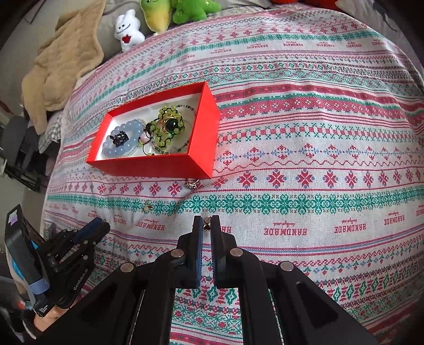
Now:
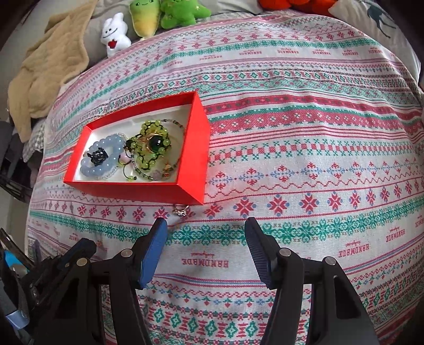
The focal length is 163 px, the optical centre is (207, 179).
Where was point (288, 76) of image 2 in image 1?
[292, 67]
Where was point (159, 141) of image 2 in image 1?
[174, 123]
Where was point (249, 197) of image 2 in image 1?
[251, 171]
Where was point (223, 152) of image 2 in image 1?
[230, 134]
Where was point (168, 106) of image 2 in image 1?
[182, 94]
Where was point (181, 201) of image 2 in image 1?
[192, 174]
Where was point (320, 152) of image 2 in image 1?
[317, 135]
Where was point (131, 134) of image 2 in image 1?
[150, 119]
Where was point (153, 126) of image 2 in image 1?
[169, 111]
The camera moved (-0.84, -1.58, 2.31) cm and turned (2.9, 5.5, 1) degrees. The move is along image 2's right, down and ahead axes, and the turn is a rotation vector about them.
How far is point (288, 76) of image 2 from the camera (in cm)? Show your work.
In image 1: (292, 67)
Lens distortion: too large to triangulate
Depth by eye ≈ 18.3 cm
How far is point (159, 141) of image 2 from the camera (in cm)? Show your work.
In image 1: (174, 123)
Lens distortion: small
Without the rotation = (174, 123) rotated by (-2.9, -5.5, -1) degrees = (157, 132)
Parallax in y = 132 - 141 = -9 px, too small to triangulate
Depth by eye ≈ 13.6 cm
